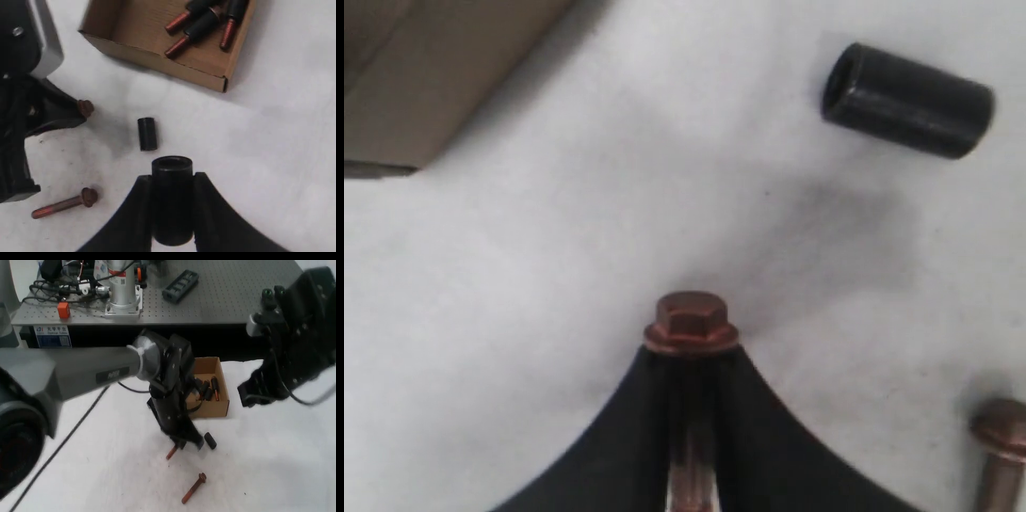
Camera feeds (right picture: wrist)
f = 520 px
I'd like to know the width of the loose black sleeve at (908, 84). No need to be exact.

About 0.02 metres.

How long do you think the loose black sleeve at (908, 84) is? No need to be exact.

About 0.04 metres.

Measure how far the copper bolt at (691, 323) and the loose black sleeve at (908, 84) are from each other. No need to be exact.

About 0.07 metres.

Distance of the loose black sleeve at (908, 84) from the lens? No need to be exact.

About 0.12 metres.

